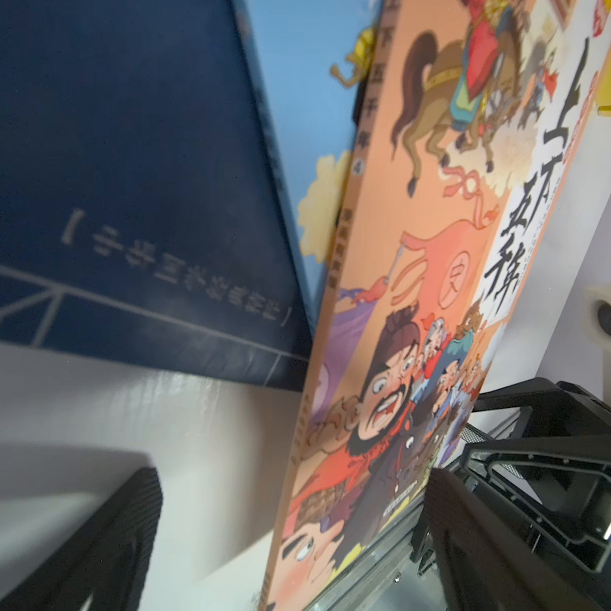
Question: With a barrier placed midway between the orange book located at x=483, y=73 and the light blue book located at x=307, y=41, which side of it in the image, right or left, would the arm reach to grab the orange book located at x=483, y=73?
Answer: Right

Question: Would it be a mistake to say the orange book located at x=483, y=73 is farther from the camera than the light blue book located at x=307, y=41?
Answer: No

Question: From the camera's view, which of left or right makes the statement 'the light blue book located at x=307, y=41 lies to the ___ of the orange book located at x=483, y=73' untrue?
Answer: Right

Question: Is the navy book located at x=80, y=223 neither right of the centre nor in the exact middle of the photo?
Answer: Yes

Question: Would the navy book located at x=80, y=223 need a longer hook than the orange book located at x=483, y=73 to pull it in to the camera?
Answer: No

